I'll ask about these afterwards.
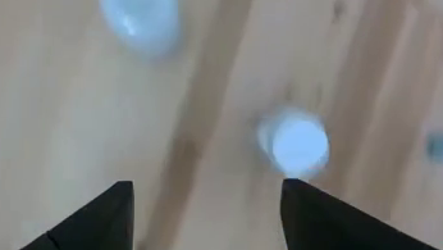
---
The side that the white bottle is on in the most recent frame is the right.
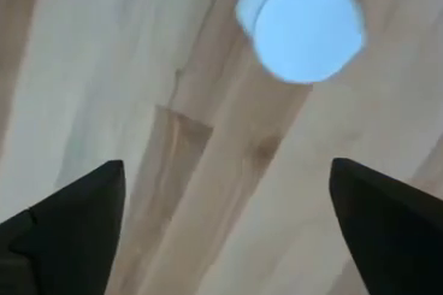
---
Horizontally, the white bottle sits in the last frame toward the right.
